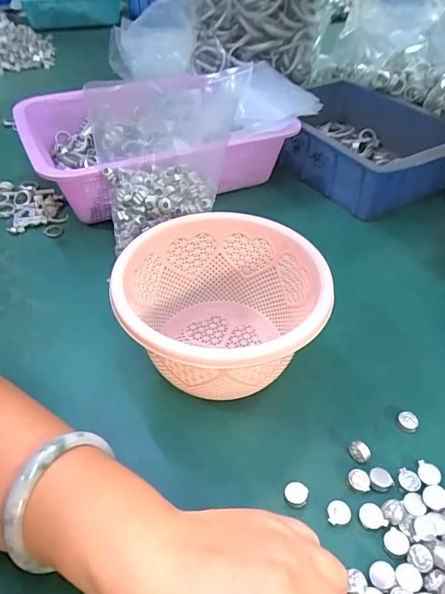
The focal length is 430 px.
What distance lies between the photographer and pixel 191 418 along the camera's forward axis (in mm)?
313

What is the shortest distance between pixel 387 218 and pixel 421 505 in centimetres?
33.5

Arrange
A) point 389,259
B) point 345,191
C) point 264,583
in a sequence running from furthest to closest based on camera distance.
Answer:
point 345,191 > point 389,259 > point 264,583

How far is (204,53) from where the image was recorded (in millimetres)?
676

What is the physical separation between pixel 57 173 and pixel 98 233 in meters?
0.088

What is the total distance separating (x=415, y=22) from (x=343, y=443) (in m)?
0.649

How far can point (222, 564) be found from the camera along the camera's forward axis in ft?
0.605

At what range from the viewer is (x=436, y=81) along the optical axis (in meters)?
0.563

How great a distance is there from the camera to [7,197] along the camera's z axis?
1.674 feet

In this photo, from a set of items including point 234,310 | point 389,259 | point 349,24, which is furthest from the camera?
point 349,24

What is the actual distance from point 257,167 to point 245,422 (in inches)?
12.70

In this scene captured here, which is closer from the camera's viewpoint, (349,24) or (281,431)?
(281,431)

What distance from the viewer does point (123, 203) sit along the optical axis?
399mm

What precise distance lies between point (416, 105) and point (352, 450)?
1.645 ft

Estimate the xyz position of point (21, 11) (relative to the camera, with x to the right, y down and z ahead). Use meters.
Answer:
(-0.481, -0.683, 1.031)

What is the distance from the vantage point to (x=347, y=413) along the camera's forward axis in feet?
1.049

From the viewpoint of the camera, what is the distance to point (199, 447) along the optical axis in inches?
11.76

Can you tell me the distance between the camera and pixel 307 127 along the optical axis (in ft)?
1.684

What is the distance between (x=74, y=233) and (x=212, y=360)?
30.0cm

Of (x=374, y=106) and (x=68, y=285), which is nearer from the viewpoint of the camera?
(x=68, y=285)

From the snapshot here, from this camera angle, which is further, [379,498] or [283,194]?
[283,194]

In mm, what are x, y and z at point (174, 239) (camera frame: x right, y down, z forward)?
(-38, -46, 344)

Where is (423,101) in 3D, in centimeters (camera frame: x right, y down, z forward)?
(27.2, -26.4, 58.1)
